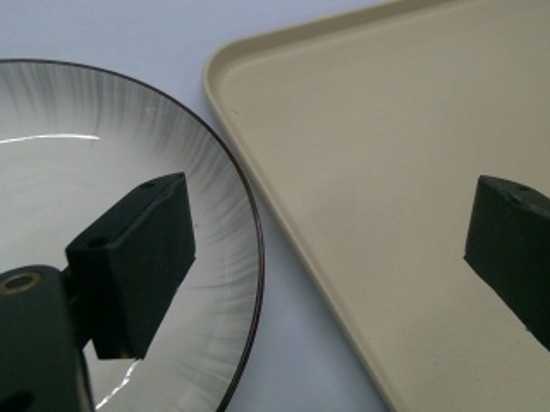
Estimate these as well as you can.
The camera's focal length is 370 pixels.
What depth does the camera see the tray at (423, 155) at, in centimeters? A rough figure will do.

Approximately 21 cm

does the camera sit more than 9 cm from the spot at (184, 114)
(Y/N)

Y

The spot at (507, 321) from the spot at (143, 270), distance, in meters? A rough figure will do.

Approximately 0.17 m

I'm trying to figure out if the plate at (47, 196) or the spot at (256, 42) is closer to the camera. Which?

The plate at (47, 196)

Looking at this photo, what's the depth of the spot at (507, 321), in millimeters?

Approximately 166 mm

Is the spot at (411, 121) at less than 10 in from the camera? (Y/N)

Y

